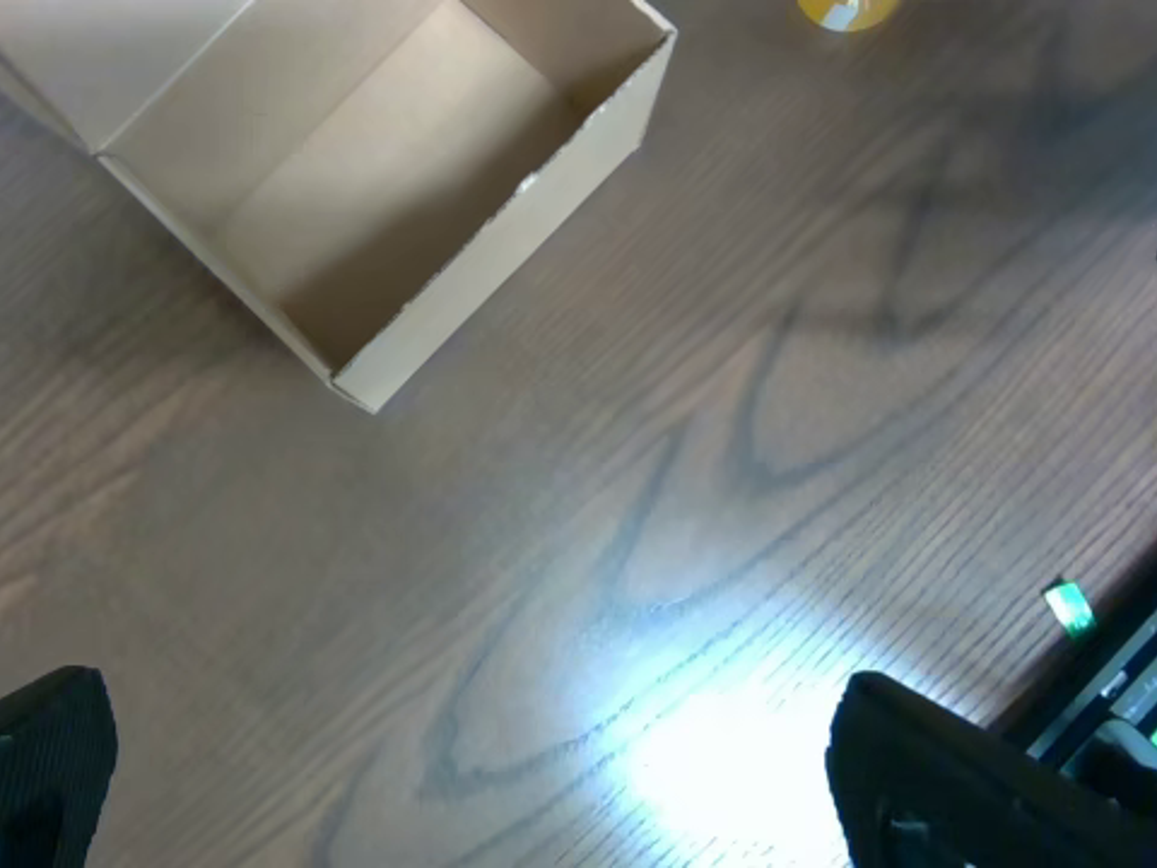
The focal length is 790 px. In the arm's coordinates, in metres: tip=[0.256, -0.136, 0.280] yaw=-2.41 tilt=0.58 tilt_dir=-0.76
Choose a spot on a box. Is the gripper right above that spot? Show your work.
Box: at (365, 143)
Where the gripper would land: (493, 574)
Gap right in the image ≈ -0.067 m
Gap up in the image ≈ 0.220 m
Image right, in the arm's axes = (cos(yaw), sin(yaw)) = (cos(-2.41), sin(-2.41)) = (-0.744, -0.668)
Image up, in the arm's axes = (-sin(yaw), cos(yaw)) = (0.668, -0.744)
Move = gap right × image right + gap up × image up = -0.067 × (-0.744, -0.668) + 0.220 × (0.668, -0.744) = (0.197, -0.119) m
New position = tip + move = (0.256, -0.136) + (0.197, -0.119) = (0.453, -0.255) m
Distance to move = √(0.197² + (-0.119)²) = 0.230 m
Lined up (within 0.02 m)? 0.230 ≥ 0.02, so no
